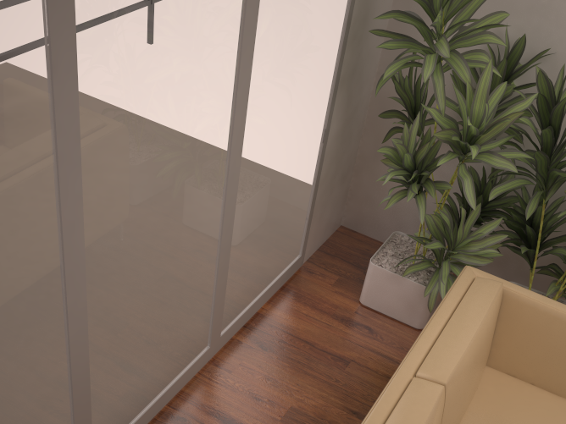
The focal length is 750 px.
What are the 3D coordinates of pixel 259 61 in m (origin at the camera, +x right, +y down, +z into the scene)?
(-0.10, -0.60, 3.14)

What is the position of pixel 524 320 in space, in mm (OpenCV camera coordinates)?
(1109, 497, 3426)

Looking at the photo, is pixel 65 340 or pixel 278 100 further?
pixel 278 100

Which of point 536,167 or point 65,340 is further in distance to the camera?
point 536,167

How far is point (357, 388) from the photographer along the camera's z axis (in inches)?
152

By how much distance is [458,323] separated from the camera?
3118 mm

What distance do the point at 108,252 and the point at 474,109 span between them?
1799 millimetres

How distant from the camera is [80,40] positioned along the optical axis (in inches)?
83.3

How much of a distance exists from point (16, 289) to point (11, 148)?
459 millimetres

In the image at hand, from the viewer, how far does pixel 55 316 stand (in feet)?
8.06

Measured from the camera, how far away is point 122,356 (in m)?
2.98

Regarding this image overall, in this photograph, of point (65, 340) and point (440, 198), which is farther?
point (440, 198)

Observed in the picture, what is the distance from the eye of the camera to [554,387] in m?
3.45

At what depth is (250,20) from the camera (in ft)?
9.62

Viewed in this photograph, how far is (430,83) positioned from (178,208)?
206 centimetres

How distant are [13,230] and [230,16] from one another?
3.82 feet

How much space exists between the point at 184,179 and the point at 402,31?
2012 millimetres

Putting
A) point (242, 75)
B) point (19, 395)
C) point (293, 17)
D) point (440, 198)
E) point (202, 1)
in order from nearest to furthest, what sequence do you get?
1. point (19, 395)
2. point (202, 1)
3. point (242, 75)
4. point (293, 17)
5. point (440, 198)

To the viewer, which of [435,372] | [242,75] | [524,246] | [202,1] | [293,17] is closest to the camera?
[202,1]

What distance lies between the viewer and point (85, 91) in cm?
221

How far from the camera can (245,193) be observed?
3493mm

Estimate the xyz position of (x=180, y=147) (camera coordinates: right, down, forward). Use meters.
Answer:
(-0.38, -0.23, 2.81)

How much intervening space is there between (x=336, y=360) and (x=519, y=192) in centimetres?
148
